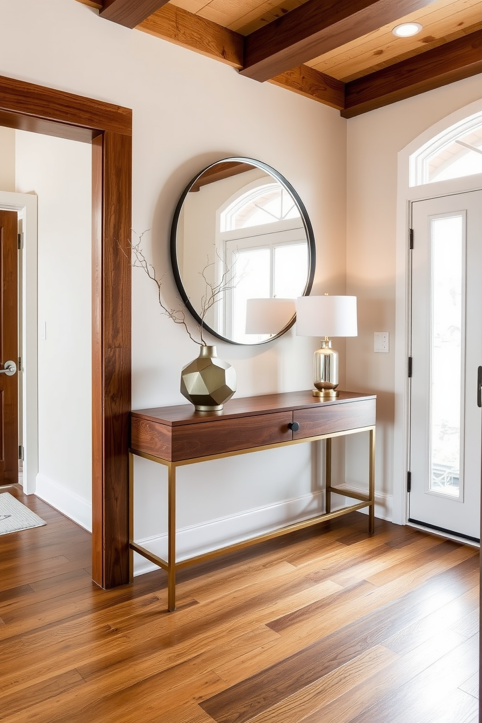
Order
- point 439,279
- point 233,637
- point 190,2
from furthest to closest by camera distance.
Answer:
point 439,279 > point 190,2 > point 233,637

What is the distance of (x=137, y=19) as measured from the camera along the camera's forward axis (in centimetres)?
252

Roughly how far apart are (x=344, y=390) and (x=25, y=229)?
255 cm

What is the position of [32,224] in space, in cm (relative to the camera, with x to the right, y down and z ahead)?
(-151, -100, 406)

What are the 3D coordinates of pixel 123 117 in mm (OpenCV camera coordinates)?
(-541, -1119, 2572)

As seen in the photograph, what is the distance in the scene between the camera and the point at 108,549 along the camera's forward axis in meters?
2.59

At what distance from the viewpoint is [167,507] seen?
113 inches

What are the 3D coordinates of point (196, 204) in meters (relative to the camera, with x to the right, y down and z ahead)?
(-0.23, -0.80, 2.86)

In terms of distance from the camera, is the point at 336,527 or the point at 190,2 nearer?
the point at 190,2

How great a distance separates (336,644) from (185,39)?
285cm

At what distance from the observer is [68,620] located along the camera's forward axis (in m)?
2.30

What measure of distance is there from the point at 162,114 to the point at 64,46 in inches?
20.5

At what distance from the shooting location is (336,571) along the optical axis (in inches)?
111

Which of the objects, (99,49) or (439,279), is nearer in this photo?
(99,49)

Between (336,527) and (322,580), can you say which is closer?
(322,580)

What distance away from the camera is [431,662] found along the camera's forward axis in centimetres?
205

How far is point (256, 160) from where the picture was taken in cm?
316

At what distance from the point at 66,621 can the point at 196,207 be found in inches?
78.7

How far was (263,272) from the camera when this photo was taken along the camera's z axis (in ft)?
10.4

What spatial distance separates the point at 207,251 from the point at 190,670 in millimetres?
1914

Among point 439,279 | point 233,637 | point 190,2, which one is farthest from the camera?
point 439,279

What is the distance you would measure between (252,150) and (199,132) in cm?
38

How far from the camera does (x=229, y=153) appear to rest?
3.05 meters
